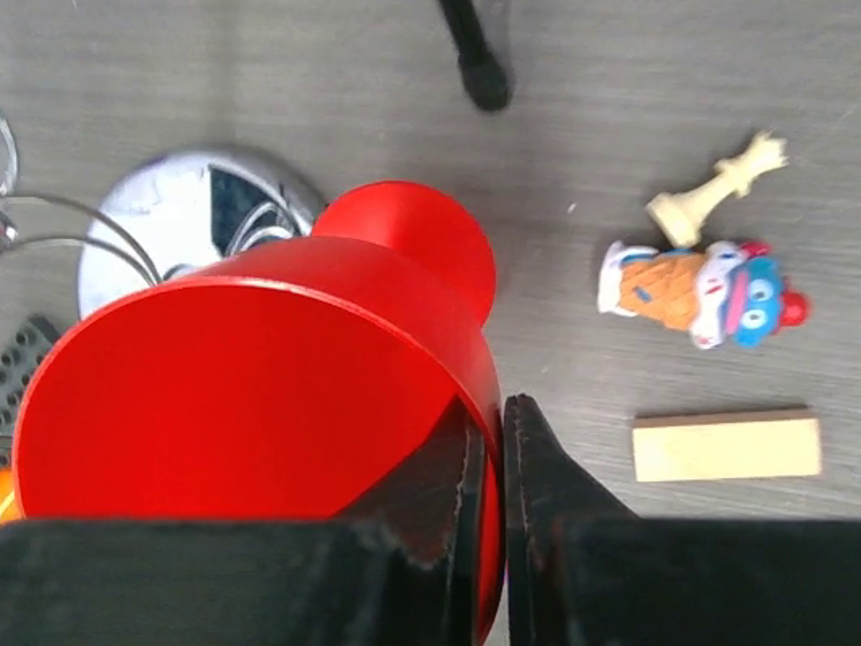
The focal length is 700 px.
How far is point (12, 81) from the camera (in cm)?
35.6
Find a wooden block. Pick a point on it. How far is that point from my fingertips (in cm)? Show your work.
Where the fingertips would meet: at (495, 407), depth ~ 14.9 cm
Wooden block: at (730, 446), depth ~ 29.0 cm
Forward = object depth - fingertip depth = 29.0 - 14.9 = 14.1 cm
Right of the fingertips ~ 9.5 cm
Down from the fingertips ~ 3.2 cm
Distance = sqrt(forward**2 + right**2 + down**2) = sqrt(14.1**2 + 9.5**2 + 3.2**2) = 17.3 cm
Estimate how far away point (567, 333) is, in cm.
31.2
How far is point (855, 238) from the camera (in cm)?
28.0
